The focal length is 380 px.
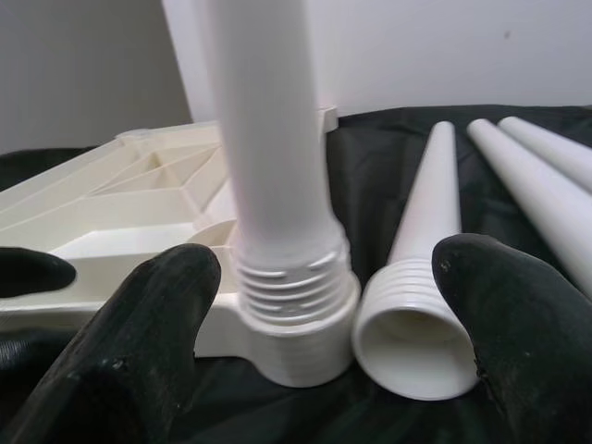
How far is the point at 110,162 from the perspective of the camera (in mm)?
475

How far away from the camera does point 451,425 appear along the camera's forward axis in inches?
4.88

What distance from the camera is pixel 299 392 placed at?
14.9 cm

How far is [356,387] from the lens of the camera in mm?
146

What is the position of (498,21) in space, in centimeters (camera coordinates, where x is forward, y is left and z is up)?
(46.5, -25.4, 24.4)

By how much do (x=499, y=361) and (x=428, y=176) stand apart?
0.21m

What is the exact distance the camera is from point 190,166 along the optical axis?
407 millimetres

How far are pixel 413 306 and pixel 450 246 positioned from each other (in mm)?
50

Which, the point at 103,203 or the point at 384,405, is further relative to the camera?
the point at 103,203

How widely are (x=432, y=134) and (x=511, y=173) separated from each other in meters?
0.14

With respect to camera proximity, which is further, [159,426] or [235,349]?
[235,349]

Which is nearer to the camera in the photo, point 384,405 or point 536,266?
point 536,266

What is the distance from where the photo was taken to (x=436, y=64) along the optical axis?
19.83 inches

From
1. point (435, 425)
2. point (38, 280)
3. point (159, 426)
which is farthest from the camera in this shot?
point (38, 280)

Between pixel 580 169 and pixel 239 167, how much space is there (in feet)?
0.73

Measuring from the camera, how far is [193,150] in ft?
1.50

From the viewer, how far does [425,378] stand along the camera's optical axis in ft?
0.46

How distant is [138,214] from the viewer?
1.036 ft

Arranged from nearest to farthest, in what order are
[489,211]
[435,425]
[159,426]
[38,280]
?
[159,426], [435,425], [38,280], [489,211]

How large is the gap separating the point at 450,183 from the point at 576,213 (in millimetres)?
87

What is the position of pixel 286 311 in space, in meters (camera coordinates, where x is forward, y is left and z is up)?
(0.146, 0.003, -0.037)

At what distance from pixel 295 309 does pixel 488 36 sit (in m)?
0.49

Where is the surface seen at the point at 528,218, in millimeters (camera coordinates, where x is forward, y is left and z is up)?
(218, -137, -1)
